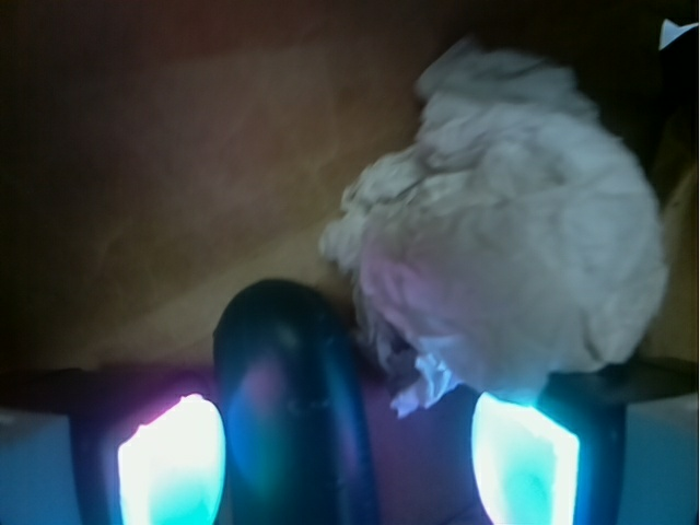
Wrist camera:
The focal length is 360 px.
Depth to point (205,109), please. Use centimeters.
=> 6.3cm.
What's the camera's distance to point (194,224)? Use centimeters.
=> 6.6cm.
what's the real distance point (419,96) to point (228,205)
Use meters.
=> 0.043m.
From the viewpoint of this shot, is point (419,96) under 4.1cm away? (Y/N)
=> N.
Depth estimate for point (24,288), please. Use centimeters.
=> 6.2cm.
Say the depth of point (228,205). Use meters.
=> 0.067m.
